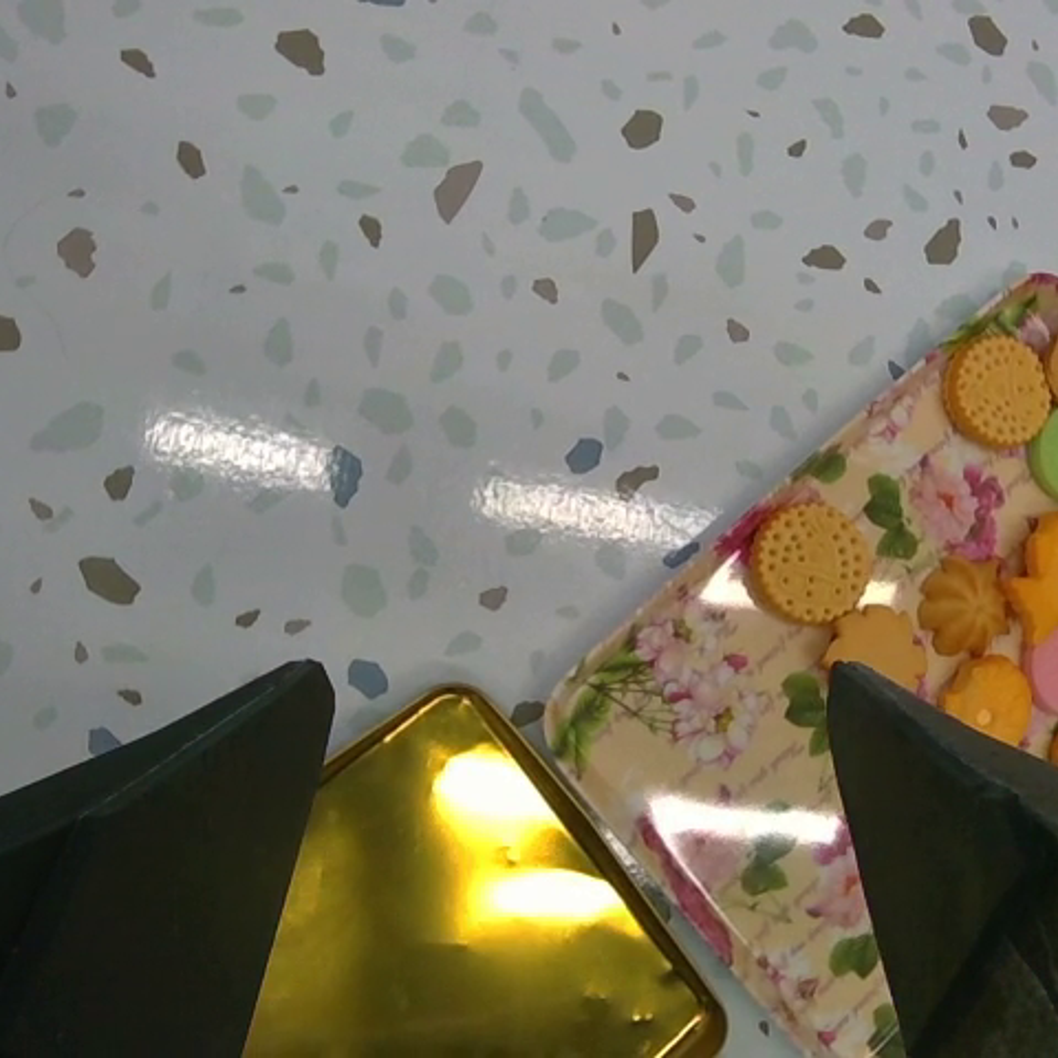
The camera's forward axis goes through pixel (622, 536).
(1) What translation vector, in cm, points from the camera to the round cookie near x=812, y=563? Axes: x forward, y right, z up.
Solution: 33.2, 7.3, -1.1
